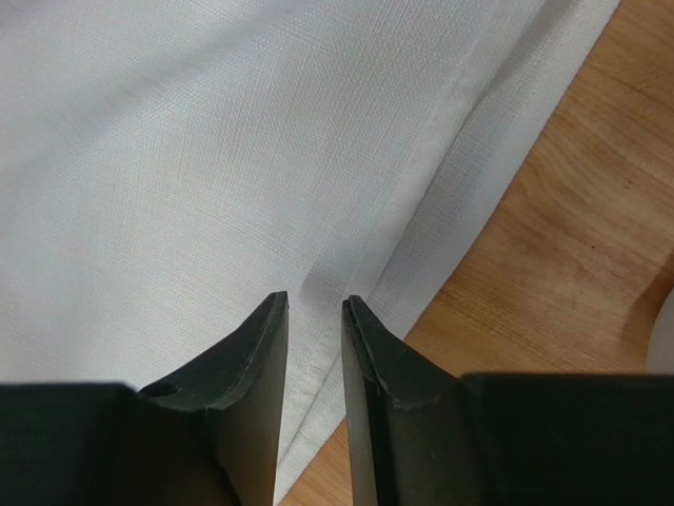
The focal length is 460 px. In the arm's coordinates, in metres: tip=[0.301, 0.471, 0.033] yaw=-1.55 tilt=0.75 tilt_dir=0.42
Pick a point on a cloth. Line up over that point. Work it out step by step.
Cloth: at (175, 157)
Spot straight below the gripper: (327, 290)
Offset right in the image ~ -0.061 m
Offset up in the image ~ 0.047 m
Image right, in the arm's axes = (cos(yaw), sin(yaw)) = (cos(-1.55), sin(-1.55)) = (0.021, -1.000)
Image up, in the arm's axes = (-sin(yaw), cos(yaw)) = (1.000, 0.021)
Move = offset right * image right + offset up * image up = -0.061 * (0.021, -1.000) + 0.047 * (1.000, 0.021) = (0.046, 0.062) m
Target = tip + move = (0.301, 0.471) + (0.046, 0.062) = (0.347, 0.533) m
Distance to move = sqrt(0.046**2 + 0.062**2) = 0.077 m
Lined up already (within 0.02 m)? 0.077 >= 0.02, so no
